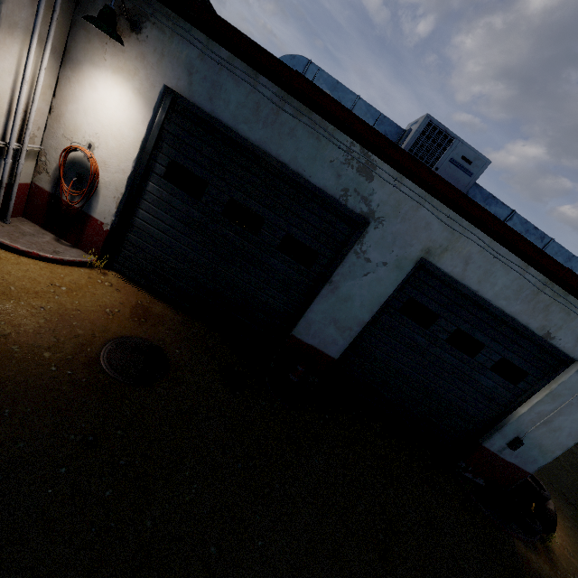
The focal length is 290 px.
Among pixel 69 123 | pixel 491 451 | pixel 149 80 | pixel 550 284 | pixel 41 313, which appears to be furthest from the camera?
pixel 491 451

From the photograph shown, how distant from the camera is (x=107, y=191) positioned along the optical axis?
4.67 metres

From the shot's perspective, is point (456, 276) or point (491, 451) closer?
point (456, 276)

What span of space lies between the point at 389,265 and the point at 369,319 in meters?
1.03

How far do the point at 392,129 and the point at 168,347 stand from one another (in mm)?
5346

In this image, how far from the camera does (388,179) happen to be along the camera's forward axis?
4305 millimetres

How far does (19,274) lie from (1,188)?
1.30 meters

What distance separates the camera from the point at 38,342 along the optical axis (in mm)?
3482

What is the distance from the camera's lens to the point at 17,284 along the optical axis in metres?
3.93

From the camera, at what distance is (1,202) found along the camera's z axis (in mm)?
4293

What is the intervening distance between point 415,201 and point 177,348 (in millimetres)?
4380

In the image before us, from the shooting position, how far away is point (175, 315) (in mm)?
5305

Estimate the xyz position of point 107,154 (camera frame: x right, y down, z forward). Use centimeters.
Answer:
(-282, -208, 448)

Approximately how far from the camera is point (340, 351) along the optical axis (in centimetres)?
540

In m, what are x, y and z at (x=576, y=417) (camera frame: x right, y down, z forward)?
(5.50, 2.46, 5.53)

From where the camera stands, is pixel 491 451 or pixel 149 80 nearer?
pixel 149 80

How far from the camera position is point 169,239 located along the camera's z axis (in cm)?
505

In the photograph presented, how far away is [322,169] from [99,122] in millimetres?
3408

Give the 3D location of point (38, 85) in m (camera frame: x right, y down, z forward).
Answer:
(-3.35, -2.72, 3.86)

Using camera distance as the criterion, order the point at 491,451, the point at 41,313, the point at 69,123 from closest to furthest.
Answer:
the point at 41,313
the point at 69,123
the point at 491,451

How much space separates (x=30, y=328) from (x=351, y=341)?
15.7 ft

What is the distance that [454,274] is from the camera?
186 inches
